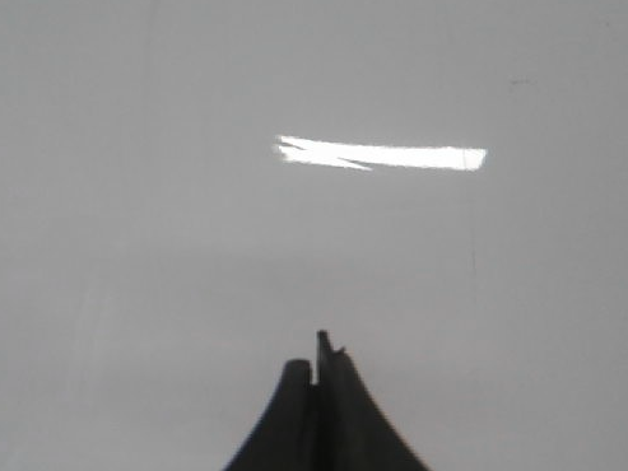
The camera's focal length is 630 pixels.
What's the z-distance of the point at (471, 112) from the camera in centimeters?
32.7 centimeters
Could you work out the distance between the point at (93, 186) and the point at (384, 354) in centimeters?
17.6 centimeters
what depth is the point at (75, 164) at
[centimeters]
33.7 centimeters
